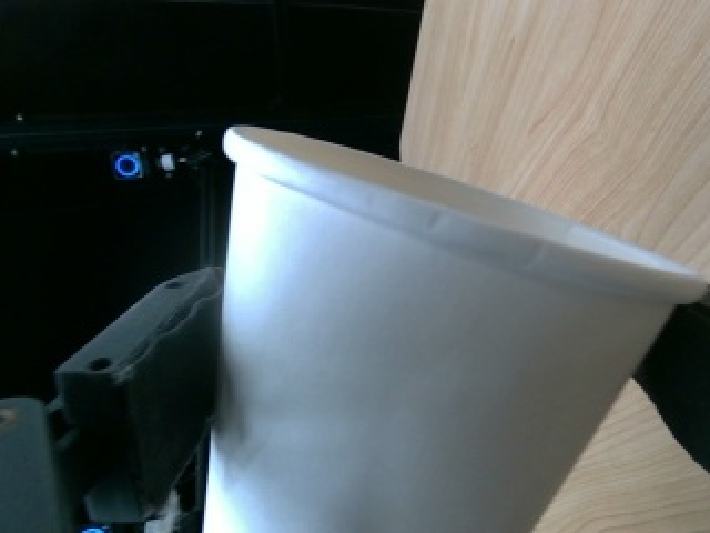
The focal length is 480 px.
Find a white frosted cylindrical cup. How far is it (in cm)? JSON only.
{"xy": [444, 318], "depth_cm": 5.8}
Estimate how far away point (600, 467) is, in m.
0.252
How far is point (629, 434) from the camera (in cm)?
22.6
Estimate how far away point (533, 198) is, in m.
0.296
